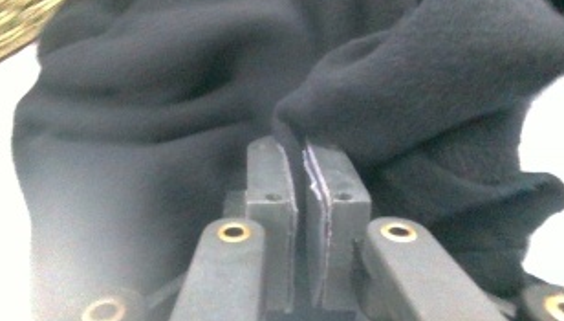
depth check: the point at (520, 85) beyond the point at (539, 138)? No.
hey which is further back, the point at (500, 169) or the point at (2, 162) The point at (2, 162), by depth.
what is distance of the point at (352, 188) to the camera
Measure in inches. The point at (352, 188) sits about 3.1in away.
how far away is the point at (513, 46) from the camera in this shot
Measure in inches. Looks like 3.2in.
